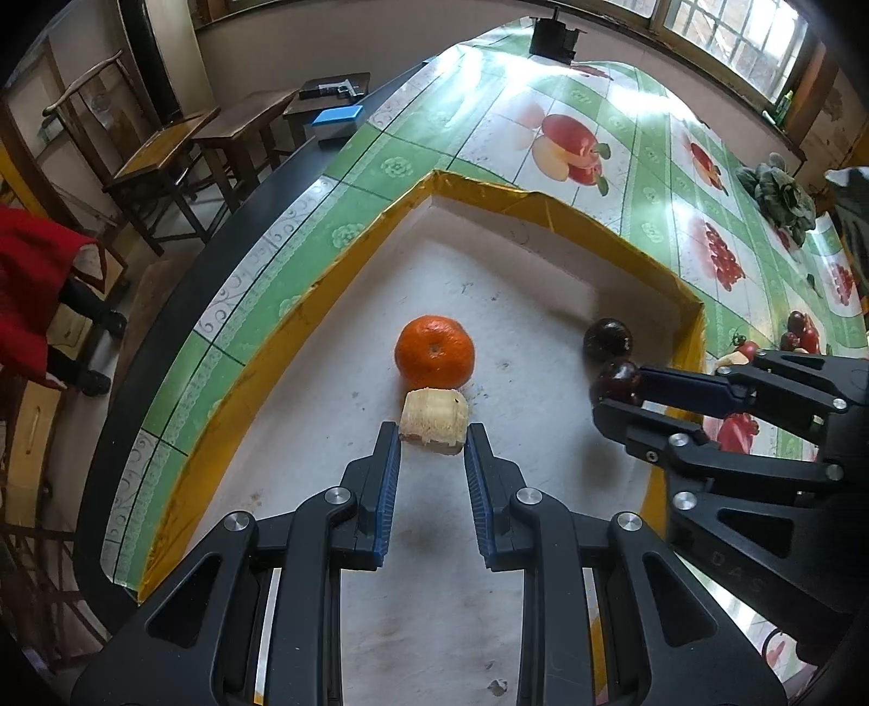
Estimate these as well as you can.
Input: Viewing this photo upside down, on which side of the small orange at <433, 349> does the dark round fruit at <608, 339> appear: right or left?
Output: Left
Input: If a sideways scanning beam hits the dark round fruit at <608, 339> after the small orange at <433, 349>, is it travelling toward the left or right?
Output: Right
